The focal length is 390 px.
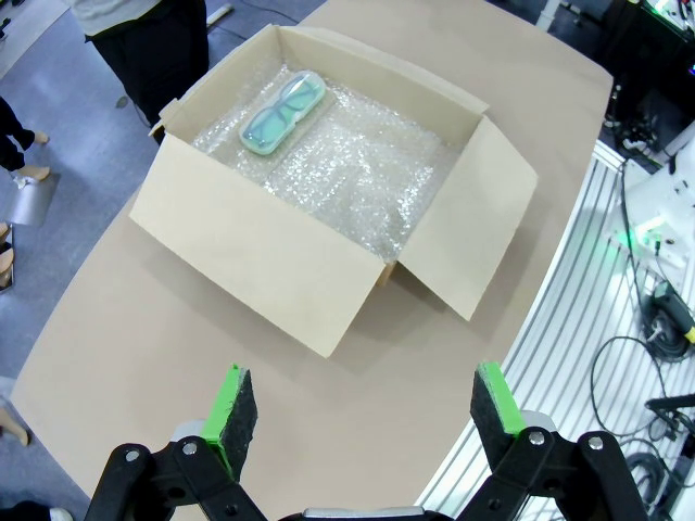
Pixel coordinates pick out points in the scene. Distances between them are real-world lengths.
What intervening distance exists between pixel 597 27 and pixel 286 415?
2840mm

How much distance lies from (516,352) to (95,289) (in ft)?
2.29

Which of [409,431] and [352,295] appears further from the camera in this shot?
[409,431]

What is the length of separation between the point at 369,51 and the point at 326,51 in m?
0.07

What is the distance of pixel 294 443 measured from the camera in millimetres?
459

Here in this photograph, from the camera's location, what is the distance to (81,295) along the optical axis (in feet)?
1.67

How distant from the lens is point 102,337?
49.3 cm

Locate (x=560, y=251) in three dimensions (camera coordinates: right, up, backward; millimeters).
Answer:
(414, 29, -687)

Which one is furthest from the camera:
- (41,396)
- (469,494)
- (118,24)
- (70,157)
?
(70,157)

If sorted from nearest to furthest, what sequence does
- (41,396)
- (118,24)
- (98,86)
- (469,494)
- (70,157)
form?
1. (41,396)
2. (469,494)
3. (118,24)
4. (70,157)
5. (98,86)

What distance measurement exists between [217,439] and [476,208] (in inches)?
16.75

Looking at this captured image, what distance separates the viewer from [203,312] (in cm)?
50.7

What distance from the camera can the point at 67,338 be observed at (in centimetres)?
49.0

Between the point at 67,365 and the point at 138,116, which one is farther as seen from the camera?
the point at 138,116

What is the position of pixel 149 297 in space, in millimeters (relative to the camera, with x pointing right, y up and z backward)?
(-281, -45, -511)

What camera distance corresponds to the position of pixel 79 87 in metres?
1.74

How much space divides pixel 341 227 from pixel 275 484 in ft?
1.16

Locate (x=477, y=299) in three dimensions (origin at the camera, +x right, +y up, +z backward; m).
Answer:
(0.154, -0.039, -0.449)

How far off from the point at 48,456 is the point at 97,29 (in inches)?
64.01

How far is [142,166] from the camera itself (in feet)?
5.11

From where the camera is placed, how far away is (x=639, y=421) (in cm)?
58.0

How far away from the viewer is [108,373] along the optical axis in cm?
47.8

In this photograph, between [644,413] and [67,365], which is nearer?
[67,365]
